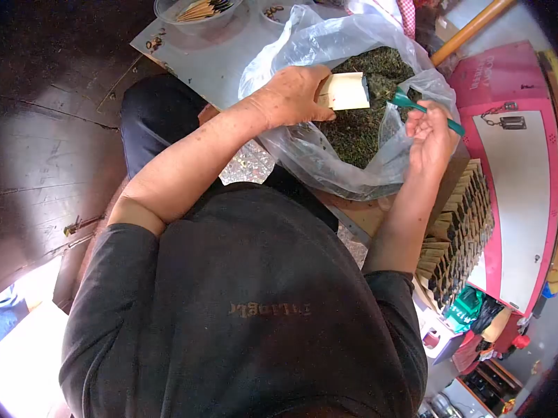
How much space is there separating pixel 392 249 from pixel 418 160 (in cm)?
13.6

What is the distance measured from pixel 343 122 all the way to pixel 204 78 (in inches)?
10.30

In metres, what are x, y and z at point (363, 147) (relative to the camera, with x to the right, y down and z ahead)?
(0.146, -0.105, 0.337)

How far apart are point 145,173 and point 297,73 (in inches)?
8.52

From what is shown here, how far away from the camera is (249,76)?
0.854ft

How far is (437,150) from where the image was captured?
0.685ft

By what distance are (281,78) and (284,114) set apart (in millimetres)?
48

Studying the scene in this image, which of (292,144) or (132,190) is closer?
(132,190)

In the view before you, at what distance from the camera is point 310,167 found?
0.285 metres

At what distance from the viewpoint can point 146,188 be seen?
20.8cm

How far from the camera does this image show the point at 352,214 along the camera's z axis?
403mm

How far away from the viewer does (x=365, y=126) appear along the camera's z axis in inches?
14.11

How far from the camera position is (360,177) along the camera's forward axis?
0.307 metres

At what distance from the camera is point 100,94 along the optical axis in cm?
33.7

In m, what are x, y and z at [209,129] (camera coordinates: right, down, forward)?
(-0.076, -0.088, 0.218)

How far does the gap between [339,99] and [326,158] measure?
86mm

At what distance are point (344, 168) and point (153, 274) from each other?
27.3 cm

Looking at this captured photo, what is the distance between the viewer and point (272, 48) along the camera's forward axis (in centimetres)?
24.3

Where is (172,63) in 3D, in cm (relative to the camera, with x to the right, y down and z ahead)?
(-19.7, -27.6, 29.7)
